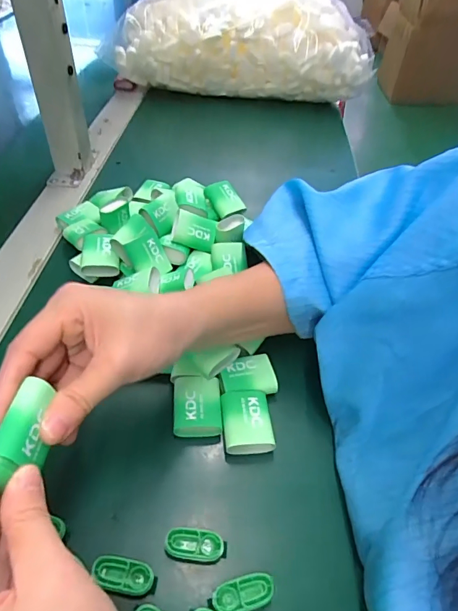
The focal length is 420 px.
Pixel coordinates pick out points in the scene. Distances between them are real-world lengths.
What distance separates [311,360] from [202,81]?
0.560 metres

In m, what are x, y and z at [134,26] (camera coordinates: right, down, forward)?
(-0.149, -0.439, 0.641)

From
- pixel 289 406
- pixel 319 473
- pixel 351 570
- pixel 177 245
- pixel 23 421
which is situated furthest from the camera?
pixel 177 245

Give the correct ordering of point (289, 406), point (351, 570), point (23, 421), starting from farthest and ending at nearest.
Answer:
point (289, 406), point (351, 570), point (23, 421)

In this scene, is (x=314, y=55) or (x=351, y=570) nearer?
(x=351, y=570)

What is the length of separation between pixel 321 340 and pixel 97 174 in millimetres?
379

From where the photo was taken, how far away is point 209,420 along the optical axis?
299mm

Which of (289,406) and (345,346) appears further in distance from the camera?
(289,406)

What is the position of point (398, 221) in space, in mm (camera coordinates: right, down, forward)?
(121, -60, 301)

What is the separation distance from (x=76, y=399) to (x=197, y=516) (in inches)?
4.69

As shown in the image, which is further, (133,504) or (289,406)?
(289,406)

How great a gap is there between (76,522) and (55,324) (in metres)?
0.129

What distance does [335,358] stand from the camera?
11.54 inches

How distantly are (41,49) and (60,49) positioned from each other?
1.9 centimetres

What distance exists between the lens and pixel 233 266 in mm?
403

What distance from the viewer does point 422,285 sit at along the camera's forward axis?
0.255 meters

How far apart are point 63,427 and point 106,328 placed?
0.056 meters

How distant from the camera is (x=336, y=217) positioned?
0.326 metres

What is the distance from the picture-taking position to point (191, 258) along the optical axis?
0.411 metres

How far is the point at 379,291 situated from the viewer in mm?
274

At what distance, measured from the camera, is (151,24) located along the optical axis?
0.658 m

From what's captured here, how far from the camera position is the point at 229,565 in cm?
25.7

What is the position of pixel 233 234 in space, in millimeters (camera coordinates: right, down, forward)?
(4, -73, 423)
